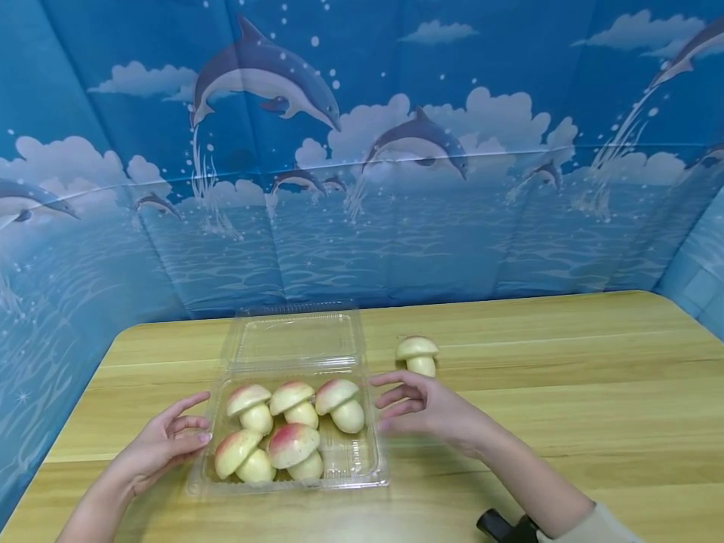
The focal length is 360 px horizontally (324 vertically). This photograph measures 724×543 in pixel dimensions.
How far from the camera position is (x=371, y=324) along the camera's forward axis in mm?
642

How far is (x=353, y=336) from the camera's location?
0.62 m

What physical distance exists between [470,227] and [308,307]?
0.34 m

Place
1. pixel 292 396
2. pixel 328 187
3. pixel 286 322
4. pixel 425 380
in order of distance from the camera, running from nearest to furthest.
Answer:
pixel 425 380 → pixel 292 396 → pixel 328 187 → pixel 286 322

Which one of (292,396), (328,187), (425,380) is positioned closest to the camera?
(425,380)

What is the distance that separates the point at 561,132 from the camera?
1.729 feet

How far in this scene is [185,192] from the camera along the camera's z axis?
51.7 centimetres

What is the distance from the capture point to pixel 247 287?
2.210ft

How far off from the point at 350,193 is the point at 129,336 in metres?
0.51

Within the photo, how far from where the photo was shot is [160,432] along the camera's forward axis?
1.305 feet

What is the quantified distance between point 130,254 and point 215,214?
0.559 ft

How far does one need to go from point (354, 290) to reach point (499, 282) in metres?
0.27

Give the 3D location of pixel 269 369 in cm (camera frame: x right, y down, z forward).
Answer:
(-15.0, 17.7, 57.0)

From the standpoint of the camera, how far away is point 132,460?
0.35m

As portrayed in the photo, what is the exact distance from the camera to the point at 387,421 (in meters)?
0.39

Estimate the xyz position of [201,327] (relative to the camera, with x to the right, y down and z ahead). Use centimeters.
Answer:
(-31.5, 12.3, 67.1)

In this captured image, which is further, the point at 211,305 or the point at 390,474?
the point at 211,305

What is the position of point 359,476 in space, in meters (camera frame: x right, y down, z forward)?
(-0.004, 0.279, 0.443)

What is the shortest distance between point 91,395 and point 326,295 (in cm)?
43.8

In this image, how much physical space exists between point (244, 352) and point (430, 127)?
1.593 feet

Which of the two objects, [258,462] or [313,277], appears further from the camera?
[313,277]

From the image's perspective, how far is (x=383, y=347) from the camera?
609 mm

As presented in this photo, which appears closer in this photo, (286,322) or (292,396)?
(292,396)
